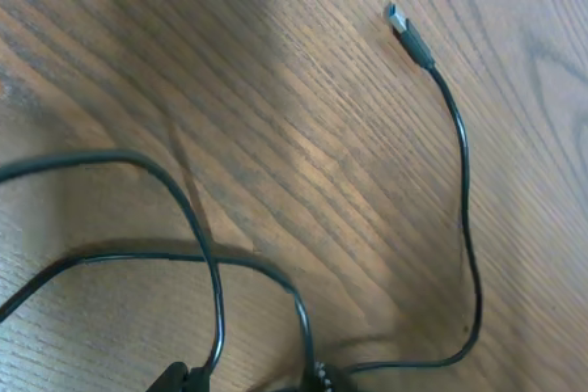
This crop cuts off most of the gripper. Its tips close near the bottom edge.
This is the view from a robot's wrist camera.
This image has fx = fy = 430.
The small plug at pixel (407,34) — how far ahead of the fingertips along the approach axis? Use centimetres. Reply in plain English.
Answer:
Looking down the gripper's axis, the fingertips are behind the small plug at pixel (407,34) by 21.6 cm.
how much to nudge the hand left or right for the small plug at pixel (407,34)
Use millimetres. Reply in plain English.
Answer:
I need to move sideways to line up with the small plug at pixel (407,34), and the move is 93 mm to the right.
